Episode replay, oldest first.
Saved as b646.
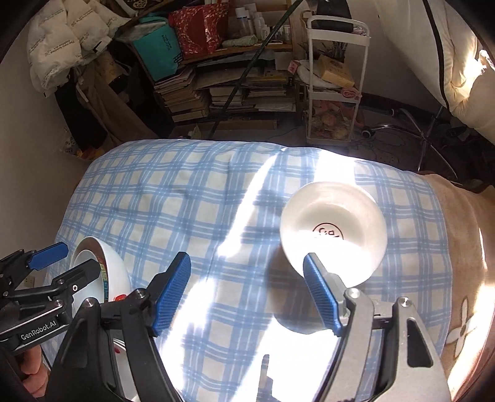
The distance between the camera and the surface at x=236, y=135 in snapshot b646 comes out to 91.1 cm.
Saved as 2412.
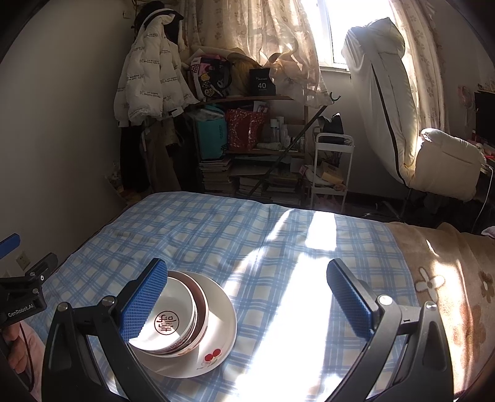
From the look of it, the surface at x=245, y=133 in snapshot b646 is 90.5 cm from the camera.
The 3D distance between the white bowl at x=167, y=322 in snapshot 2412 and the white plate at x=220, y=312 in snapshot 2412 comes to 8.3 cm.
